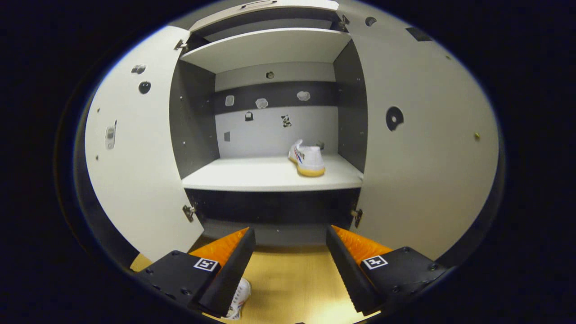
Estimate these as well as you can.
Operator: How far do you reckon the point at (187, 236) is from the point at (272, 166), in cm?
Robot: 35 centimeters.
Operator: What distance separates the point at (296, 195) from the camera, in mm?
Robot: 595 millimeters.
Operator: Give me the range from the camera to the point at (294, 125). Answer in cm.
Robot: 52 centimeters.
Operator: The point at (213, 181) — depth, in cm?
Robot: 32 centimeters.
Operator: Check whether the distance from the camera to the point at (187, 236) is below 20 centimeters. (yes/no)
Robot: No.
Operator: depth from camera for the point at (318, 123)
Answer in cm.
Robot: 52 centimeters.
